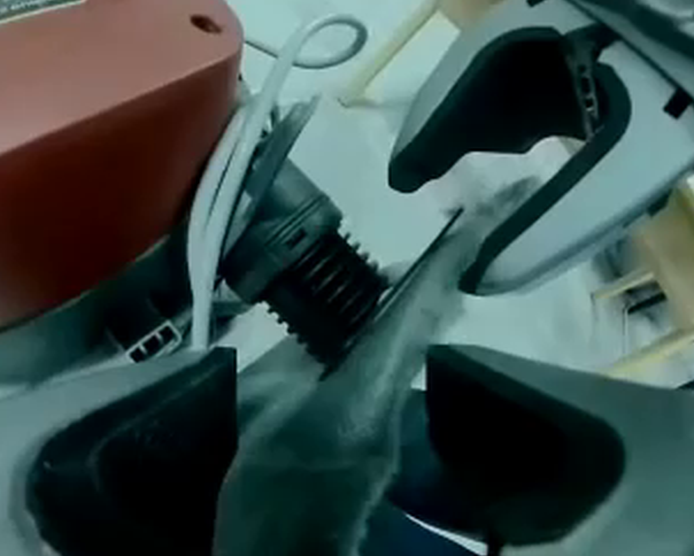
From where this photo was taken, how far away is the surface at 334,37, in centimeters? 86.5
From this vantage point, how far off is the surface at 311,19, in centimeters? 84.7
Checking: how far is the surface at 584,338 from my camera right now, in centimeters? 88.8
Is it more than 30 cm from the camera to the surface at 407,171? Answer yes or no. No.
